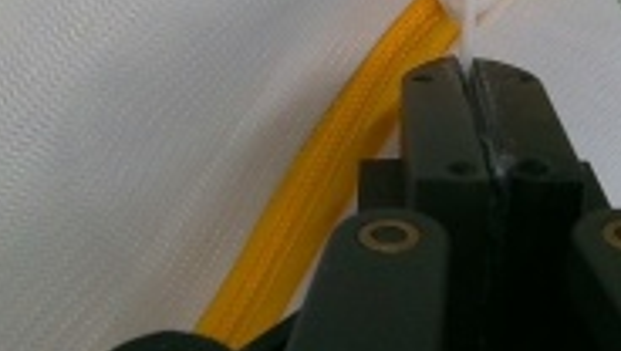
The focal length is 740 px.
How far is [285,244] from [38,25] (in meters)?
0.049

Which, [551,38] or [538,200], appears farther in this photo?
[551,38]

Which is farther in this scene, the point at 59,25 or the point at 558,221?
the point at 59,25

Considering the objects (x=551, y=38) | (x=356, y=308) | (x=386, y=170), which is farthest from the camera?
(x=551, y=38)

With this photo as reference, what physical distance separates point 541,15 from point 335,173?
52 mm

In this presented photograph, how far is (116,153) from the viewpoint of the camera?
3.91 inches

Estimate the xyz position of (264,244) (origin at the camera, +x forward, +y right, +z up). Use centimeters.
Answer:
(11.0, -0.6, -1.0)

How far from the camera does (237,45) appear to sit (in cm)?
10.3

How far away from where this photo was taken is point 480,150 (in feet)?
0.281

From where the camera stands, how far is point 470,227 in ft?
0.264

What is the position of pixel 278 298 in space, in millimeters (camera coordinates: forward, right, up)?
(107, -4, -17)

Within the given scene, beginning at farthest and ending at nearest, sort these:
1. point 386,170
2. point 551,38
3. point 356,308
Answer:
1. point 551,38
2. point 386,170
3. point 356,308

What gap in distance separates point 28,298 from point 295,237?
0.036 meters

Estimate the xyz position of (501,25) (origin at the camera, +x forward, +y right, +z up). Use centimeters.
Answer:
(12.4, 3.3, 2.6)

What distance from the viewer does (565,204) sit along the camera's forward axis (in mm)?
78

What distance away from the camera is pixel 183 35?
0.099 metres

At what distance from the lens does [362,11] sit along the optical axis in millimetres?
114

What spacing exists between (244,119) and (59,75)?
27mm

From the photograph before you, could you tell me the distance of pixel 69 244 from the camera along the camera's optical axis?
99 mm

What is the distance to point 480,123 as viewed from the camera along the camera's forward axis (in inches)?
3.61

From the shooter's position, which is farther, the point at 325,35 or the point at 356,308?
the point at 325,35

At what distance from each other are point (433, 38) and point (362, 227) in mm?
51
